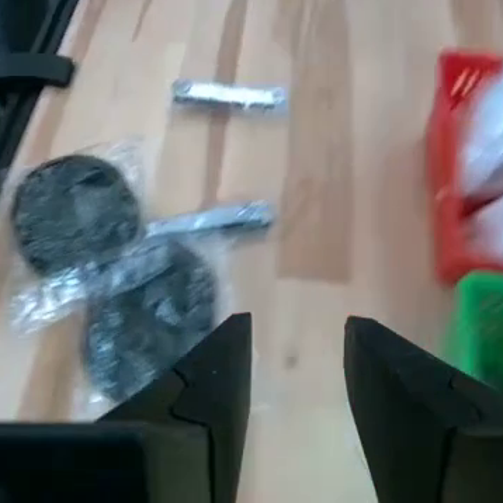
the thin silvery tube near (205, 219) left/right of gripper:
Left.
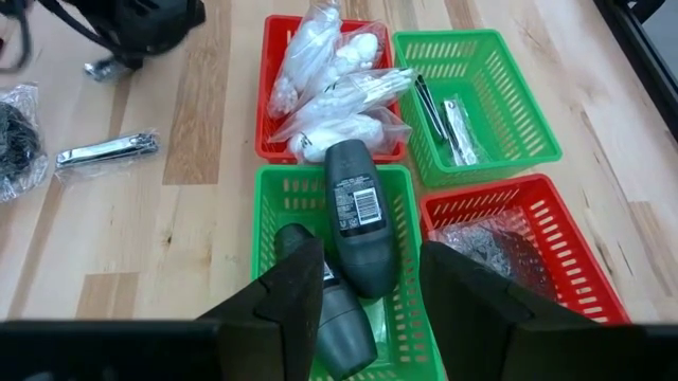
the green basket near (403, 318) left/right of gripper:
Right.
